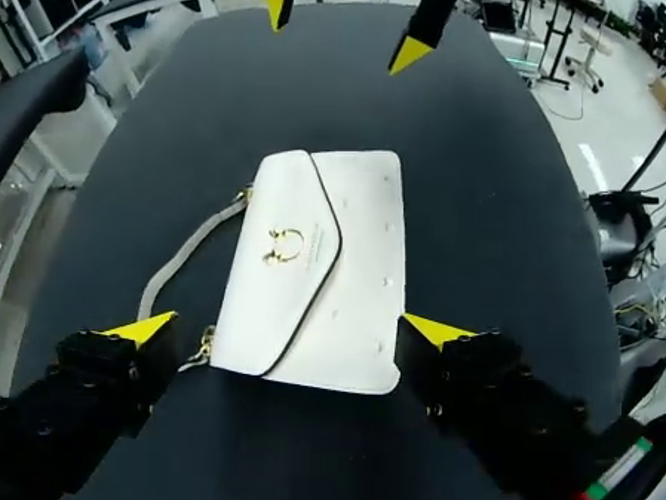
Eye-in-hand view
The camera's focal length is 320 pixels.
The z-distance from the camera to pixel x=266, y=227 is 24 cm.
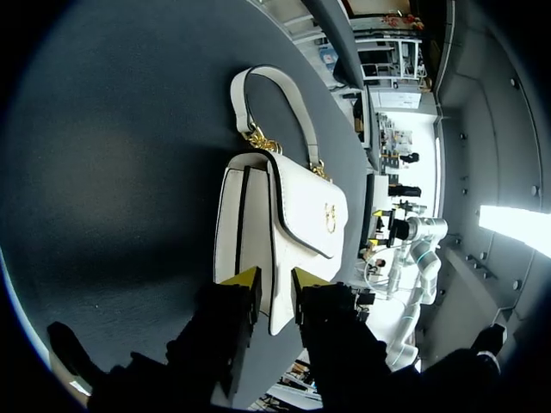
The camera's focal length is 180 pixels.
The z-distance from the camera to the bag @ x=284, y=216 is 11 cm.
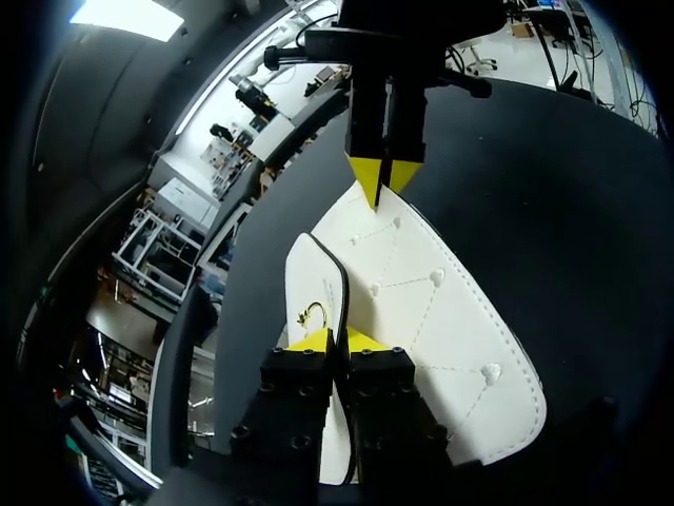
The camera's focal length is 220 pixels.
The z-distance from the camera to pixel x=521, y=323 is 9 cm.
